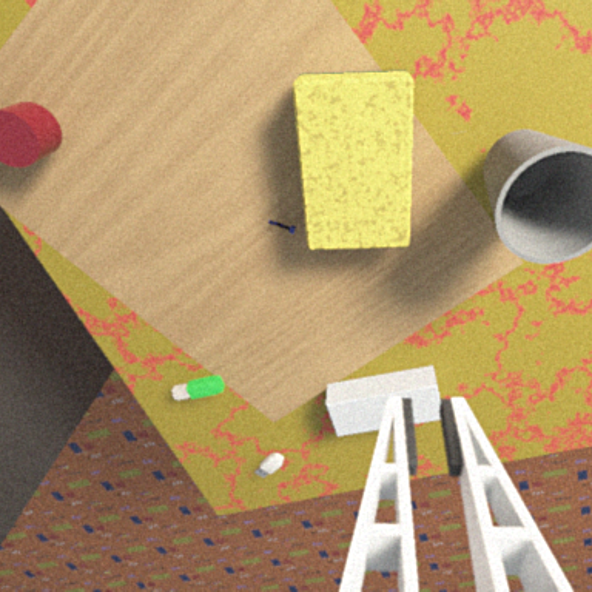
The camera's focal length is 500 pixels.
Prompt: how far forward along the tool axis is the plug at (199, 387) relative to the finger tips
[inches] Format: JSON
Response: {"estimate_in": 9.7}

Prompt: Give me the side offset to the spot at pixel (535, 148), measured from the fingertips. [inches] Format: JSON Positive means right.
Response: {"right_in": 3.1}

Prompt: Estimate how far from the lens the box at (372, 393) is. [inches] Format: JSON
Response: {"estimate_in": 17.1}

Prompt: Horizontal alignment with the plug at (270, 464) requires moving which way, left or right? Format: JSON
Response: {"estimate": "left"}

